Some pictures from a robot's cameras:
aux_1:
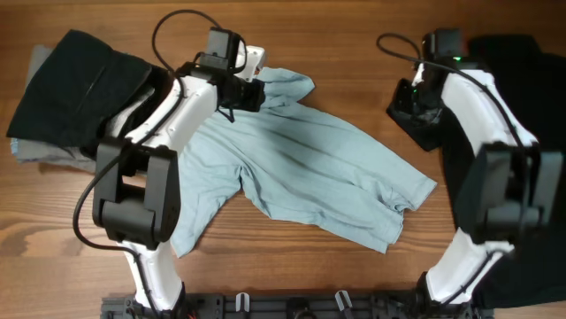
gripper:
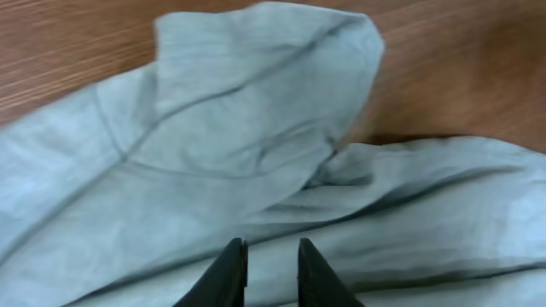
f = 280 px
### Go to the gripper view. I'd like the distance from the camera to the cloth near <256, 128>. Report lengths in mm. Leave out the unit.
162

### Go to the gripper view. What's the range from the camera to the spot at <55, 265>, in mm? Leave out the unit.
133

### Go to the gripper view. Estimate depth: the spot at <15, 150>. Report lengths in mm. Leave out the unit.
129

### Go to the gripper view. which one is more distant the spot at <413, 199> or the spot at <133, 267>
spot at <413, 199>

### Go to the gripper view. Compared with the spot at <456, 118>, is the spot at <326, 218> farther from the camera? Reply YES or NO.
NO.

